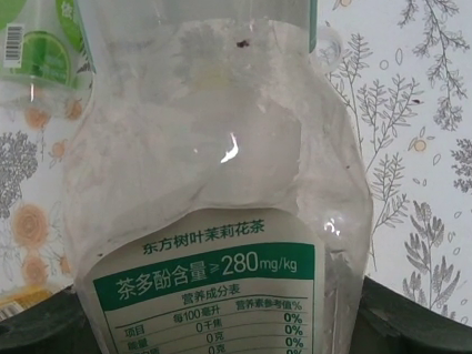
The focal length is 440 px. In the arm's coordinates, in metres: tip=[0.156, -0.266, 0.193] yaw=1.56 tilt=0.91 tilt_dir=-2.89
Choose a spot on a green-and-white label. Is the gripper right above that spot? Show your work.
Green-and-white label: at (212, 300)
Where the gripper would land: (313, 220)
Offset right in the image ≈ 0.019 m, after correcting for the viewing angle (in raw pixels, the point is left of the landing spot)
Offset up in the image ≈ 0.000 m
Image right, in the arm's axes = (cos(yaw), sin(yaw)) = (cos(1.56), sin(1.56)) = (0.011, 1.000)
Image up, in the arm's axes = (-sin(yaw), cos(yaw)) = (-1.000, 0.011)
Move = offset right × image right + offset up × image up = 0.019 × (0.011, 1.000) + 0.000 × (-1.000, 0.011) = (0.000, 0.019) m
Target = tip + move = (0.156, -0.266) + (0.000, 0.019) = (0.156, -0.247) m
Distance to move = √(0.000² + 0.019²) = 0.019 m
Lined up (within 0.02 m)? 0.019 < 0.02, so yes
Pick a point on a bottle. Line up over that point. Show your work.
Bottle: at (39, 62)
Where the gripper would land: (313, 220)
Offset right in the image ≈ -0.202 m
Offset up in the image ≈ 0.122 m
Image right, in the arm's axes = (cos(yaw), sin(yaw)) = (cos(1.56), sin(1.56)) = (0.011, 1.000)
Image up, in the arm's axes = (-sin(yaw), cos(yaw)) = (-1.000, 0.011)
Move = offset right × image right + offset up × image up = -0.202 × (0.011, 1.000) + 0.122 × (-1.000, 0.011) = (-0.124, -0.201) m
Target = tip + move = (0.156, -0.266) + (-0.124, -0.201) = (0.032, -0.467) m
Distance to move = √((-0.124)² + (-0.201)²) = 0.236 m
Lined up to begin with (within 0.02 m)? 0.236 ≥ 0.02, so no
